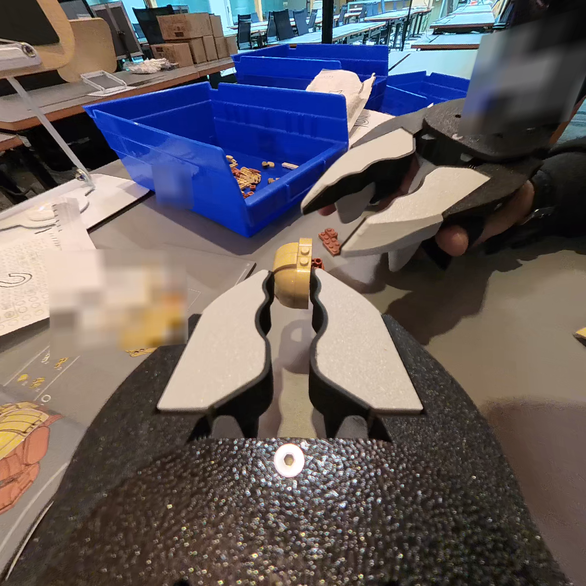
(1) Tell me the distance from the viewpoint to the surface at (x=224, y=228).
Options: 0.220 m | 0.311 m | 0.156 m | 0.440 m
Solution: 0.311 m
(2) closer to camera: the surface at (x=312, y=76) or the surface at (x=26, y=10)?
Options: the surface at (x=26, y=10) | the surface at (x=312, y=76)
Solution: the surface at (x=26, y=10)
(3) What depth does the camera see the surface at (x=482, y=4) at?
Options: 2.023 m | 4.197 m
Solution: 4.197 m
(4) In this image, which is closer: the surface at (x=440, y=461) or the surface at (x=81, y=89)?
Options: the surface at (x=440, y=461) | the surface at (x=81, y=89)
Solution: the surface at (x=440, y=461)
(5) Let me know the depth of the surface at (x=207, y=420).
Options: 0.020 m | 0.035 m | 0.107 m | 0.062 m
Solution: 0.062 m
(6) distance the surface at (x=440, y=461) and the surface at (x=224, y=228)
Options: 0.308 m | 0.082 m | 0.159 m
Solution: 0.308 m
